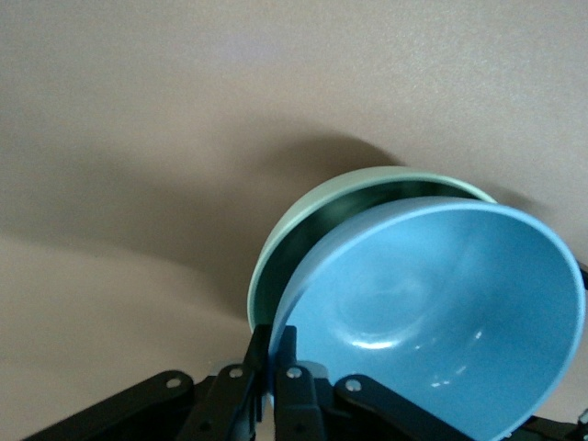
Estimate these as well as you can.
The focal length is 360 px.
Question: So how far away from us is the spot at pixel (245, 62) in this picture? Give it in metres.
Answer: 0.166 meters.

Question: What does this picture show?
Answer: A glossy light blue bowl overlaps a pale green bowl in front of a plain beige surface, with black gripper fingers at the bottom edge.

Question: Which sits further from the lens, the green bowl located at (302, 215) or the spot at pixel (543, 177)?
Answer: The spot at pixel (543, 177).

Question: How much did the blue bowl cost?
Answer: Can't tell from the photo.

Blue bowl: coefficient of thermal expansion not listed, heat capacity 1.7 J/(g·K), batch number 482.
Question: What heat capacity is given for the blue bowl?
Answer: The blue bowl's heat capacity is given as 1.7 J/(g·K).

